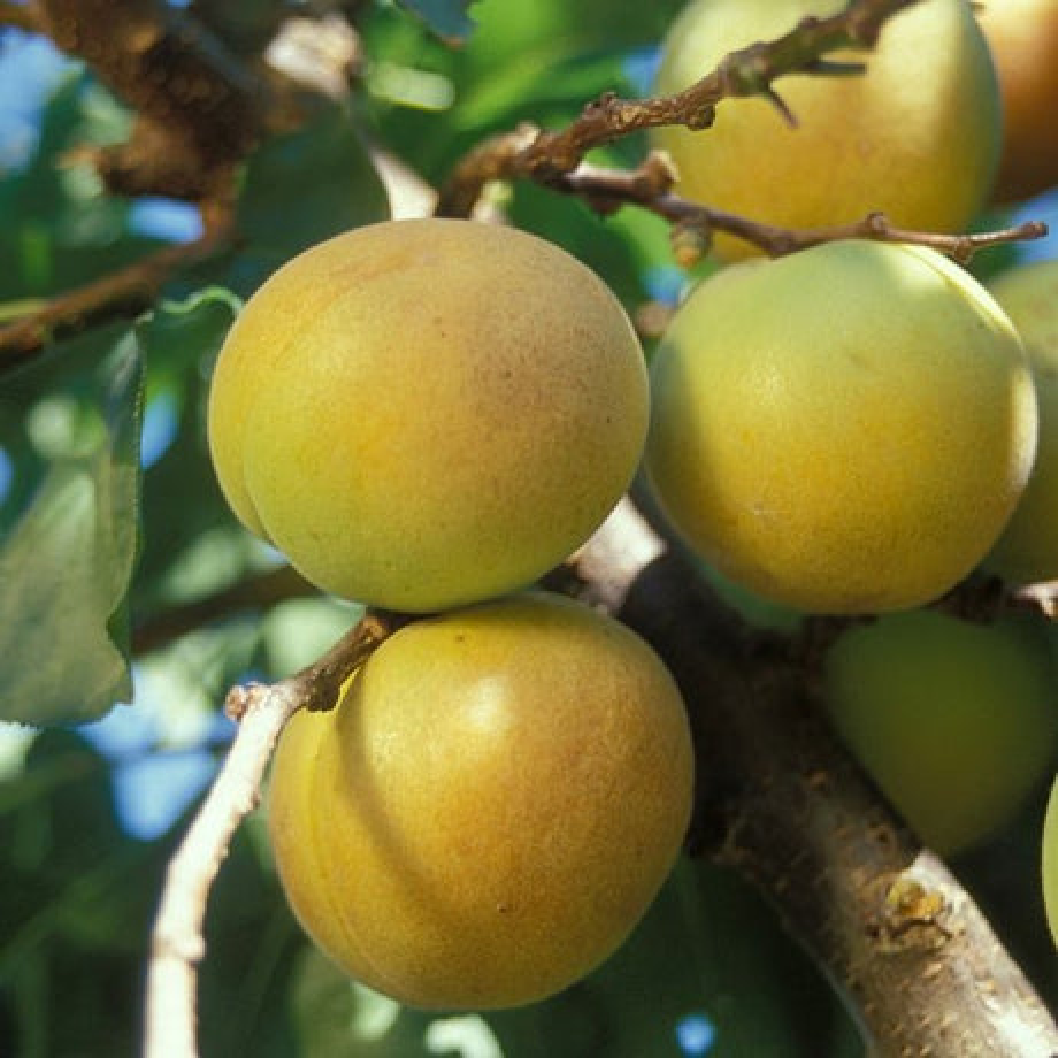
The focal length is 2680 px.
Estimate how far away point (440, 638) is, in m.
0.283
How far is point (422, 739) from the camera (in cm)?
27.5
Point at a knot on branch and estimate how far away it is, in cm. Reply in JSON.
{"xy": [911, 916], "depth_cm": 29.7}
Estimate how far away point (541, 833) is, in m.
0.275
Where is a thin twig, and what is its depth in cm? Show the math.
Position in the image: (748, 228)
Opposite edges: (550, 182), (1038, 238)
Size in the image = sqrt((1038 - 550)^2 + (238 - 182)^2) = 491 px
True size ≈ 5.9 cm
Depth = focal length * true size / size in the image = 2680 * 5.9 / 491 = 32.2 cm
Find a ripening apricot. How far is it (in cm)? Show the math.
Position in the image: (426, 412)
Opposite edges: (210, 445), (642, 376)
Size in the image = sqrt((642 - 210)^2 + (445 - 376)^2) = 437 px
True size ≈ 4.5 cm
Depth = focal length * true size / size in the image = 2680 * 4.5 / 437 = 27.6 cm
